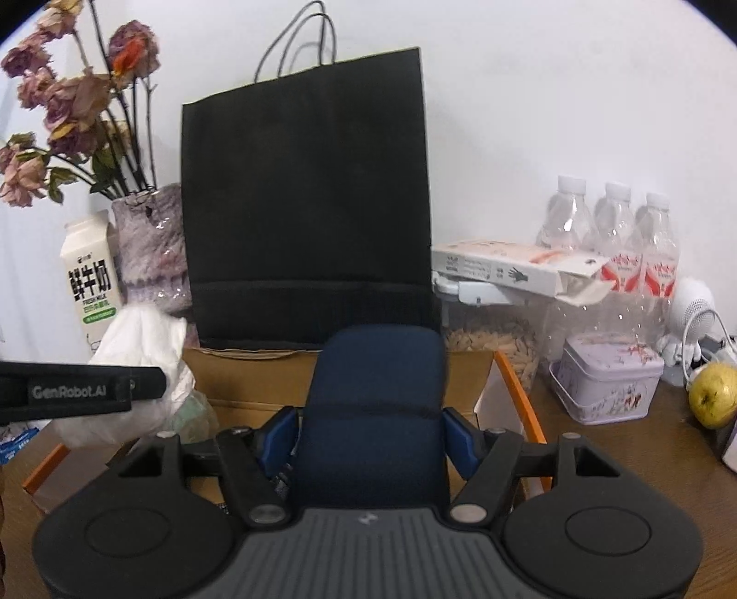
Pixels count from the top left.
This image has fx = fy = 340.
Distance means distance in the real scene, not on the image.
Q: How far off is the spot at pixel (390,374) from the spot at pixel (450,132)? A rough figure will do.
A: 0.31 m
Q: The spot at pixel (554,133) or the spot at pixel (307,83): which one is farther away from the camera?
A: The spot at pixel (554,133)
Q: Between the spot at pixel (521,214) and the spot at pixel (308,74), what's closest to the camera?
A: The spot at pixel (308,74)
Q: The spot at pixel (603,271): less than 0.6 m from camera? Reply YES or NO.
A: YES
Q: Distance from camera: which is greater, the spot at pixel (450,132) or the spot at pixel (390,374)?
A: The spot at pixel (450,132)
